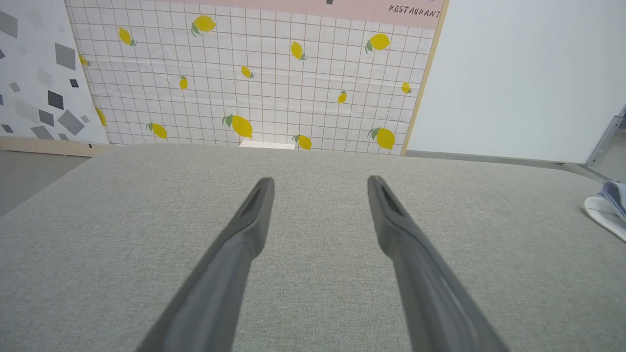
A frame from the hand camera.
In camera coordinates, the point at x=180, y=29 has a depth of 77.9 centimeters.
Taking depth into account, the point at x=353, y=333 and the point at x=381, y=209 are 15.9 centimeters apart.
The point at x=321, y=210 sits 30.7 centimeters from the camera.
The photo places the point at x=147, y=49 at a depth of 80.9 centimeters.
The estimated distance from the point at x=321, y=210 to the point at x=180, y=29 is 83.3 centimeters.
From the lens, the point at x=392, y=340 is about 18.8 centimeters away.
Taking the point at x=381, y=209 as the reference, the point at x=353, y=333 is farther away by 10.3 centimeters.
